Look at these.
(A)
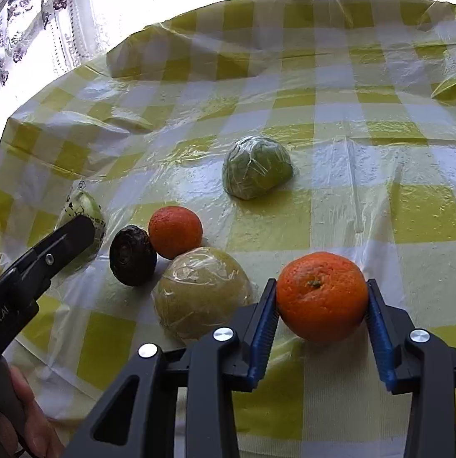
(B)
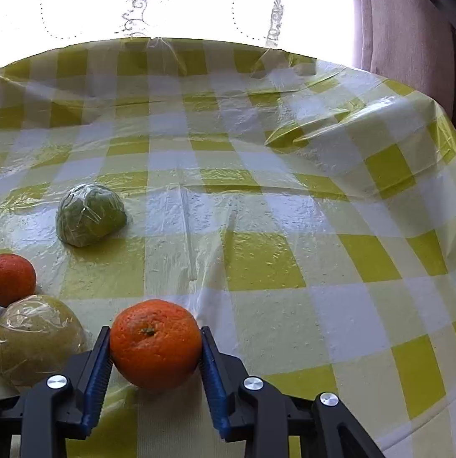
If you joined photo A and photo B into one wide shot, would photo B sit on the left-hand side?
No.

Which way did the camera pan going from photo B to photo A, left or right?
Left.

